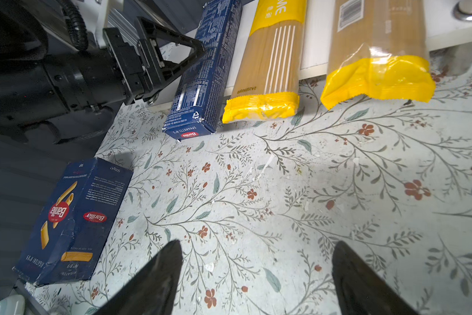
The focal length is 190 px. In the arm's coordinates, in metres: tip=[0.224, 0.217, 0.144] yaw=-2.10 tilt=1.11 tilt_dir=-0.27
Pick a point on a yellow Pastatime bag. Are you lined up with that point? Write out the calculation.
Yellow Pastatime bag: pixel (378, 63)
Spot straight below the gripper: (321, 267)
Gap right in the picture ≈ 0.090 m
Gap up in the picture ≈ 0.129 m
Picture right, in the arm's axes = (cos(yaw), sin(yaw)) = (cos(-2.10), sin(-2.10)) = (-0.505, -0.863)
Picture up, in the arm's axes = (-sin(yaw), cos(yaw)) = (0.863, -0.505)
Move = gap right × picture right + gap up × picture up = 0.090 × (-0.505, -0.863) + 0.129 × (0.863, -0.505) = (0.066, -0.143) m
Target = tip + move = (0.224, 0.217) + (0.066, -0.143) = (0.290, 0.074) m
Length of the move = √(0.066² + (-0.143)²) = 0.157 m
Lined up (within 0.02 m)? 0.157 ≥ 0.02, so no
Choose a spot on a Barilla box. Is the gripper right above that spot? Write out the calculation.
Barilla box: pixel (61, 253)
Spot straight below the gripper: (321, 267)
Gap right in the picture ≈ -0.389 m
Gap up in the picture ≈ 0.021 m
Picture right, in the arm's axes = (cos(yaw), sin(yaw)) = (cos(-2.10), sin(-2.10)) = (-0.505, -0.863)
Picture up, in the arm's axes = (-sin(yaw), cos(yaw)) = (0.863, -0.505)
Move = gap right × picture right + gap up × picture up = -0.389 × (-0.505, -0.863) + 0.021 × (0.863, -0.505) = (0.215, 0.325) m
Target = tip + move = (0.224, 0.217) + (0.215, 0.325) = (0.439, 0.542) m
Length of the move = √(0.215² + 0.325²) = 0.390 m
Lined up (within 0.02 m)? 0.390 ≥ 0.02, so no
